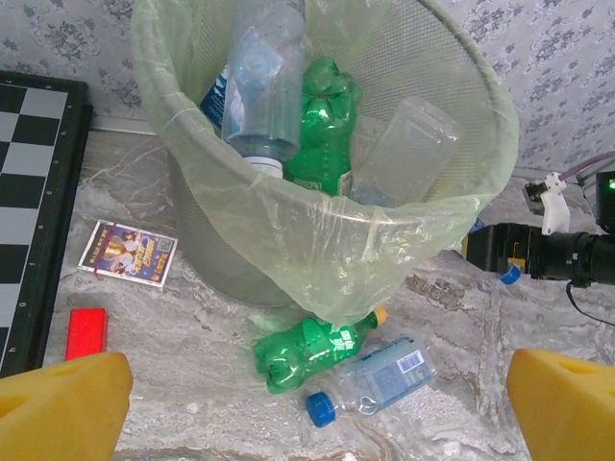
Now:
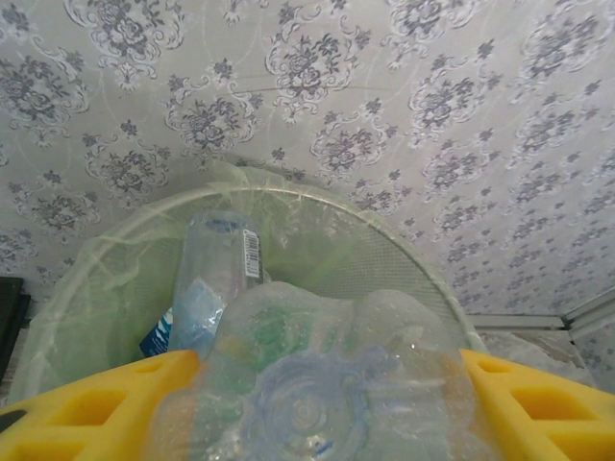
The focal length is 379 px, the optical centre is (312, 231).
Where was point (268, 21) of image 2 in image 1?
out of view
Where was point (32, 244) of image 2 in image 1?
[94, 38]
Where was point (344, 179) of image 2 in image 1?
out of view
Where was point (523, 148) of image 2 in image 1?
out of view
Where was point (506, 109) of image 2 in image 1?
out of view
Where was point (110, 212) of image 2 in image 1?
out of view
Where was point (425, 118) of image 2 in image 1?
out of view
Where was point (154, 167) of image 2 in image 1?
out of view
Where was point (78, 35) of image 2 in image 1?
out of view
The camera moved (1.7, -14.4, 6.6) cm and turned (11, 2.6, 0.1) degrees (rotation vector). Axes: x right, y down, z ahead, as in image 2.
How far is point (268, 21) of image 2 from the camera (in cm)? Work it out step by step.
Same point in image 1: out of view, so can't triangulate
Depth by eye ≈ 23.2 cm
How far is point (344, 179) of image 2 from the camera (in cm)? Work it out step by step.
Same point in image 1: out of view, so can't triangulate
Depth by eye ≈ 35.6 cm
